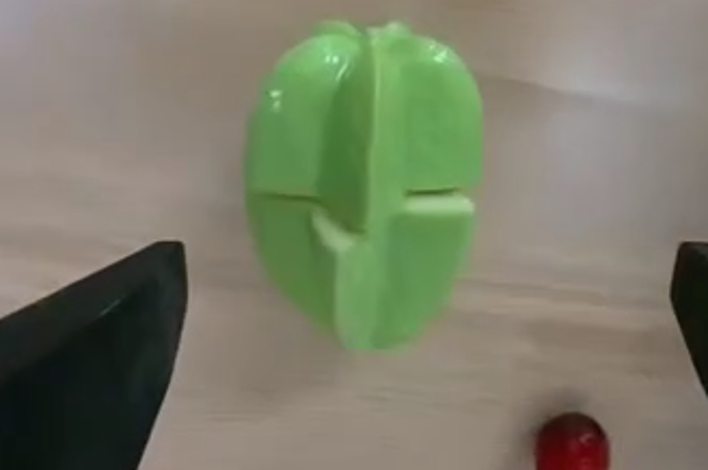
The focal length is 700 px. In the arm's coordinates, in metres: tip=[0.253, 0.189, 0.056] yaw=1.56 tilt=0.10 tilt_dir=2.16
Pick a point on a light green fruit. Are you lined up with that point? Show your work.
Light green fruit: pixel (361, 180)
Spot straight below the gripper: (419, 208)
Gap right in the picture ≈ -0.012 m
Gap up in the picture ≈ 0.007 m
Picture right, in the arm's axes = (cos(yaw), sin(yaw)) = (cos(1.56), sin(1.56)) = (0.011, 1.000)
Picture up, in the arm's axes = (-sin(yaw), cos(yaw)) = (-1.000, 0.011)
Move = gap right * picture right + gap up * picture up = -0.012 * (0.011, 1.000) + 0.007 * (-1.000, 0.011) = (-0.007, -0.012) m
Goal = tip + move = (0.253, 0.189) + (-0.007, -0.012) = (0.246, 0.177) m
Length of the move = sqrt((-0.007)^2 + (-0.012)^2) = 0.014 m
Lined up (within 0.02 m)? 0.014 < 0.02, so yes
